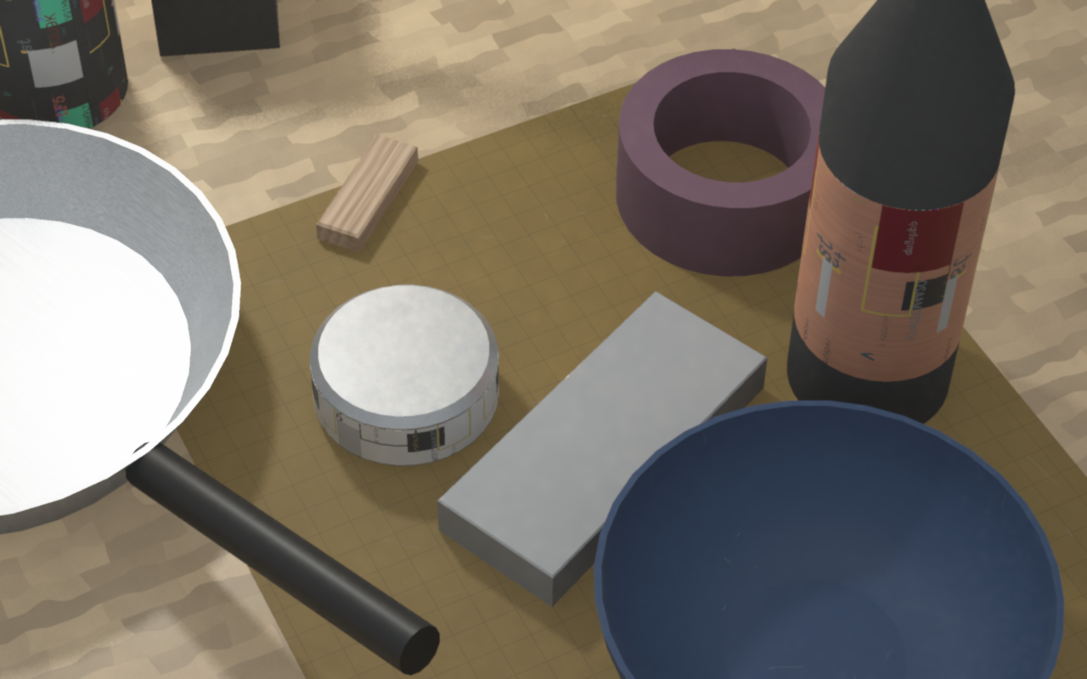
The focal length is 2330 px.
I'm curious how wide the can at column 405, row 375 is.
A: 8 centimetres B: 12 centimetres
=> A
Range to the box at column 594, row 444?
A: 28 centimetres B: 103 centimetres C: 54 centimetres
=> B
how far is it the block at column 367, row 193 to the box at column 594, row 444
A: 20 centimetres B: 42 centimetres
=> A
